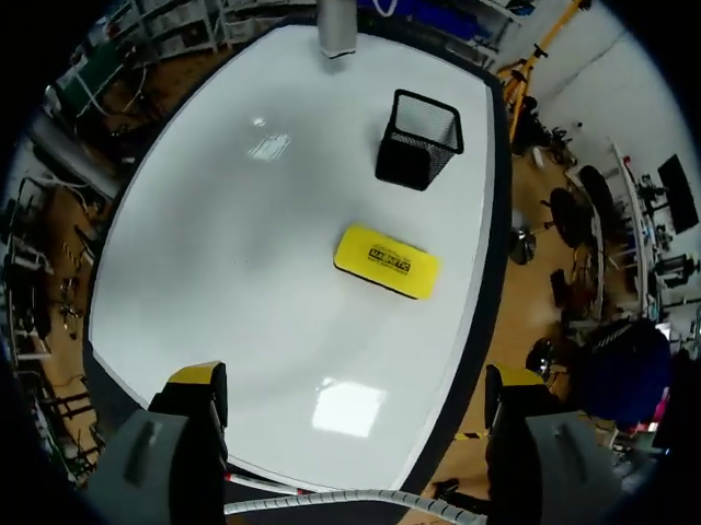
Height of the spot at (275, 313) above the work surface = 0.0 centimeters
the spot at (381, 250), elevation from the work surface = 2.6 centimeters
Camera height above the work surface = 25.7 centimeters
